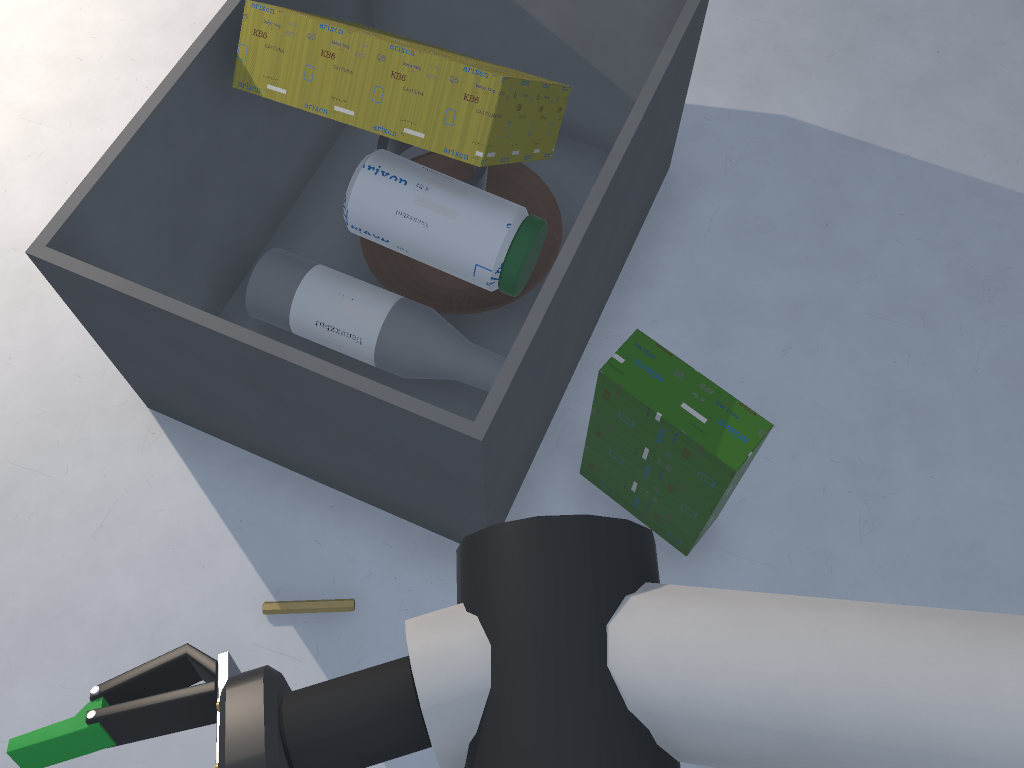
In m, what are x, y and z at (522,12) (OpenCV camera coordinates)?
(0.009, -0.303, 0.785)

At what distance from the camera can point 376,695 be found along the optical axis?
45.6cm

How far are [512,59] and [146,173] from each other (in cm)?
34.3

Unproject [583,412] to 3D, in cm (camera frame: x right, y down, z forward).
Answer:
(5.7, 2.3, 77.1)

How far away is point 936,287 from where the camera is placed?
825 mm

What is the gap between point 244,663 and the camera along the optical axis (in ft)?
2.24

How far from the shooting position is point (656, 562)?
0.49 m

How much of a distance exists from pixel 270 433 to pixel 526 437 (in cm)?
18.2

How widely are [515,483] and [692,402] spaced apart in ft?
0.58

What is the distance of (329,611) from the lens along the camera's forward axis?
2.278 ft

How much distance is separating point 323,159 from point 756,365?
1.404ft

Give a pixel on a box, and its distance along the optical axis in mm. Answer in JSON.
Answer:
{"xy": [667, 441], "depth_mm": 596}

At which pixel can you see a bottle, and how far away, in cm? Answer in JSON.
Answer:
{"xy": [364, 321], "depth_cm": 73.8}

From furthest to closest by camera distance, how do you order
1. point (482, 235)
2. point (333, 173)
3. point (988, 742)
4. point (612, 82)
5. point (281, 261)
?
point (333, 173) → point (612, 82) → point (281, 261) → point (482, 235) → point (988, 742)

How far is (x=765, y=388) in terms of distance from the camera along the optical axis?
78.2cm

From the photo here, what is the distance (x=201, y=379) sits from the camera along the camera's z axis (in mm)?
643

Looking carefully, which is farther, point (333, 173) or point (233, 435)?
point (333, 173)

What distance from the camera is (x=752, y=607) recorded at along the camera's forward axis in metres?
0.43
